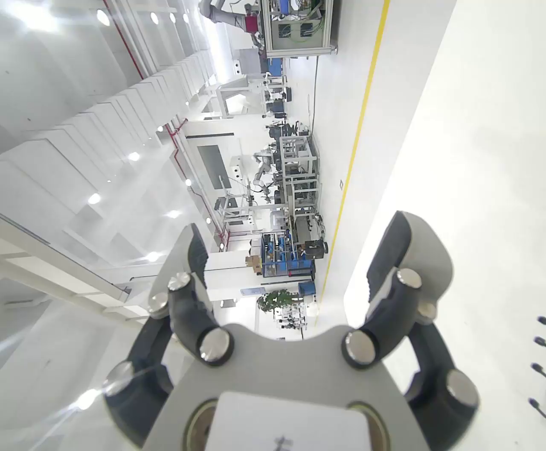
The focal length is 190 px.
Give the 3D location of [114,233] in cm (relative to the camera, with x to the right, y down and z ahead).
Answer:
(-393.1, 50.2, 428.0)

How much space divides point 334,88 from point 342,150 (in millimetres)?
896

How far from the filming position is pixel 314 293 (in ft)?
17.877

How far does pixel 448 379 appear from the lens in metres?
0.058

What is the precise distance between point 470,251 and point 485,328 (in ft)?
0.292

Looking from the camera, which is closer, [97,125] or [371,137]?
[371,137]

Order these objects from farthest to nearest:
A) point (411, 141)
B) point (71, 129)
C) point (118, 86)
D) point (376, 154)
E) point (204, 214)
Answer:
1. point (204, 214)
2. point (118, 86)
3. point (71, 129)
4. point (376, 154)
5. point (411, 141)

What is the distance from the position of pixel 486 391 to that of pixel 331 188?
3.190m

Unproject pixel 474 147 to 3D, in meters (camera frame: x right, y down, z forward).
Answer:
(0.213, -0.073, 0.219)

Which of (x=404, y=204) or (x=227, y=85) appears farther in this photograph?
(x=227, y=85)

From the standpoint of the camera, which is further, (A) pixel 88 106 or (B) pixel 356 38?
(A) pixel 88 106

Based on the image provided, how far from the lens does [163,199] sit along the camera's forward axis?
5.634m

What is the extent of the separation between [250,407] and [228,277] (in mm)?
6005

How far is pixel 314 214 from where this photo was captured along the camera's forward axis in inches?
177.25

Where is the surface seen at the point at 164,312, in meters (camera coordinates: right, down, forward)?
(-0.050, 0.040, 0.075)

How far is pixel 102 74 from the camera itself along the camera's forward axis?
159.62 inches

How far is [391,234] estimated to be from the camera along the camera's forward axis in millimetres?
95

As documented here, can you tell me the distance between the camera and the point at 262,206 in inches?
180.65

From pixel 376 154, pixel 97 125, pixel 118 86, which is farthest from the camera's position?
pixel 118 86

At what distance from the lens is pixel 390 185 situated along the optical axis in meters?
0.387

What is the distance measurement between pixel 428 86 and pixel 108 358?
6.687m

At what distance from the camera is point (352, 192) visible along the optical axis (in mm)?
2420

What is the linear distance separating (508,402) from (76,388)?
6156 millimetres
